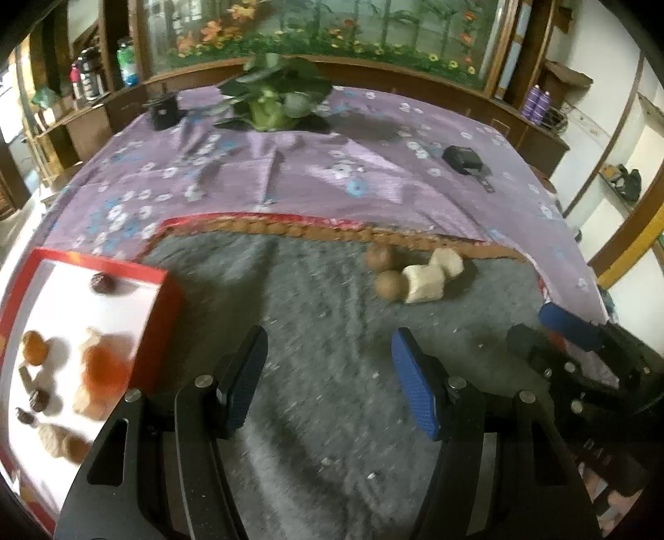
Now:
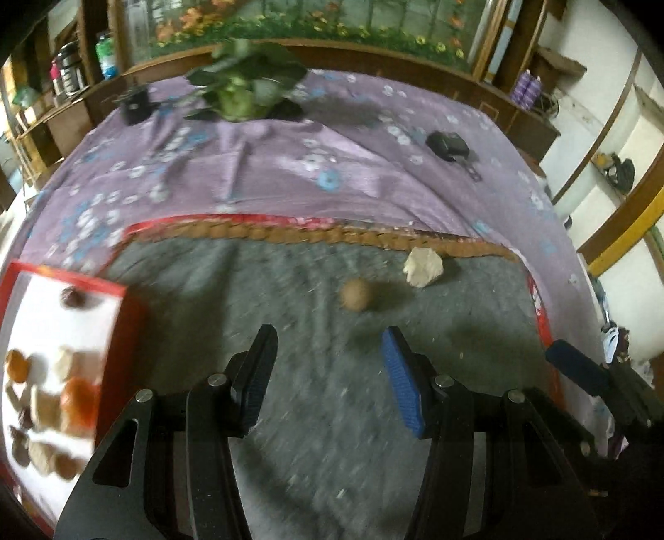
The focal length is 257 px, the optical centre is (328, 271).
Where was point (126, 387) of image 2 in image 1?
[161, 368]
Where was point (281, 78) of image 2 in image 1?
[311, 92]
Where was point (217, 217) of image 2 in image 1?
[254, 215]
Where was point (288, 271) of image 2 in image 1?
[323, 265]
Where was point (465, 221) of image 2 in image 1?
[480, 227]
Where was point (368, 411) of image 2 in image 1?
[398, 394]
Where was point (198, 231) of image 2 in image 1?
[237, 227]
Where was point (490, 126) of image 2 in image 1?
[502, 142]
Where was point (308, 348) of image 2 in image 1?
[342, 335]
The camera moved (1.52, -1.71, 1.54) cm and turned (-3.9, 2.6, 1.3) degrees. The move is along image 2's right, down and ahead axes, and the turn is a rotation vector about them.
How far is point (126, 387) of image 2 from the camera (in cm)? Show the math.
In image 1: (161, 368)
Lens distortion: too large to triangulate
Depth by eye: about 11.3 cm
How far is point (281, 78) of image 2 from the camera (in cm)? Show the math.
In image 1: (311, 92)
Lens distortion: too large to triangulate
Depth by eye: about 22.8 cm
